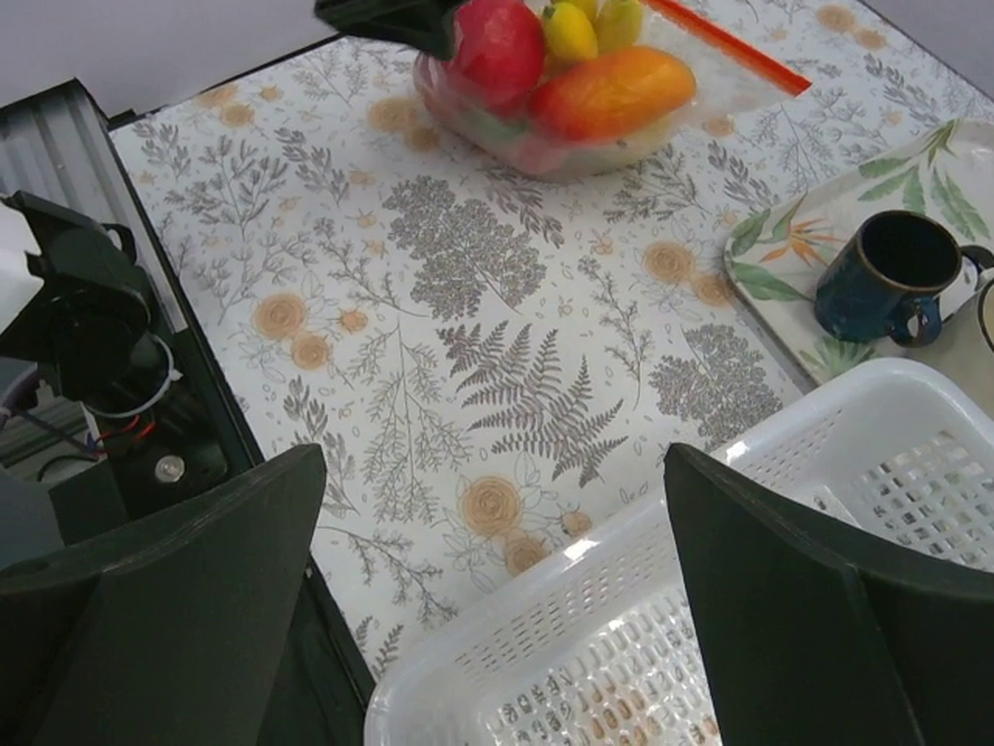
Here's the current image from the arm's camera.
Would packing the blue cup away shrink the tally of items right of the gripper in the camera's view?
yes
Of the two upright gridlines in a rule-of-thirds overlay, which one, left or right, is closer to the blue cup?
right
